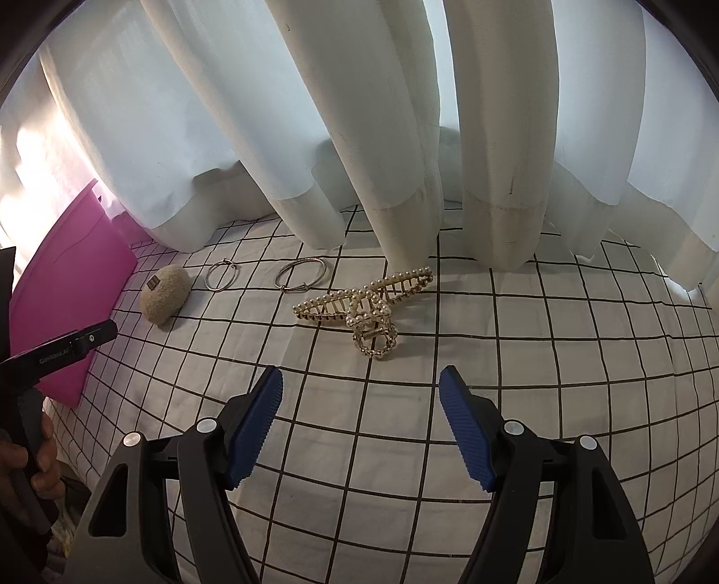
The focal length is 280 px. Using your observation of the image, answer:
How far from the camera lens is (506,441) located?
67mm

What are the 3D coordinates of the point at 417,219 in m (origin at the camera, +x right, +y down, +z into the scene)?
(0.042, -0.066, 0.200)

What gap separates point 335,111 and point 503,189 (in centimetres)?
11.9

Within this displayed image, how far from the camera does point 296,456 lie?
16.9cm

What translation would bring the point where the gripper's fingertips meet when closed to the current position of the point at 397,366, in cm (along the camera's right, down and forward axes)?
(2.4, 0.7, 6.5)

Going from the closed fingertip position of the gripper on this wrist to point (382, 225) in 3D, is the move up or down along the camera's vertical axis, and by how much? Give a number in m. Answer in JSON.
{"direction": "up", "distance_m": 0.097}

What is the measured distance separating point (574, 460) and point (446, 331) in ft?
0.488

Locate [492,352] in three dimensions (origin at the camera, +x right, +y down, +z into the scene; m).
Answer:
(0.095, 0.034, 0.183)

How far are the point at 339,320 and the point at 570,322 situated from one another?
0.637 ft

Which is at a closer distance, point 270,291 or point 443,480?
point 443,480

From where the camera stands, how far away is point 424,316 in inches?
8.36

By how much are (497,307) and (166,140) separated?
1.393 feet

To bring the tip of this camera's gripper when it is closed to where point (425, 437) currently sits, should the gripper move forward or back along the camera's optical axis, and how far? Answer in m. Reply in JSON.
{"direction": "forward", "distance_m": 0.033}

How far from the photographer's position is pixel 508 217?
0.563 feet

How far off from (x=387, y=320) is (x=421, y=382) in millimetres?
50

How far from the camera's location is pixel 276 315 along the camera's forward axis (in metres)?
0.243

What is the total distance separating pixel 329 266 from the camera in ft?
0.862

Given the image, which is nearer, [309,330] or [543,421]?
[543,421]

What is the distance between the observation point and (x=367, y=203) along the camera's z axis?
191 millimetres

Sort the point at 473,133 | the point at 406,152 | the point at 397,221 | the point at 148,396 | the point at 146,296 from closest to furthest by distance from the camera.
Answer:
the point at 473,133 → the point at 406,152 → the point at 397,221 → the point at 148,396 → the point at 146,296

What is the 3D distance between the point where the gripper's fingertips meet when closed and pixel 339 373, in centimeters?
7.4

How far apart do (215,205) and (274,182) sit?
0.193 m

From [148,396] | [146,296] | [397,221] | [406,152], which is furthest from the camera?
[146,296]

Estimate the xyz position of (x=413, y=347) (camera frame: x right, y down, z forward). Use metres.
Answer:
(0.038, 0.031, 0.199)

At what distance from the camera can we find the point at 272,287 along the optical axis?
264 millimetres

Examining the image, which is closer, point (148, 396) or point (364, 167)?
point (364, 167)

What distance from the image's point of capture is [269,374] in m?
0.105
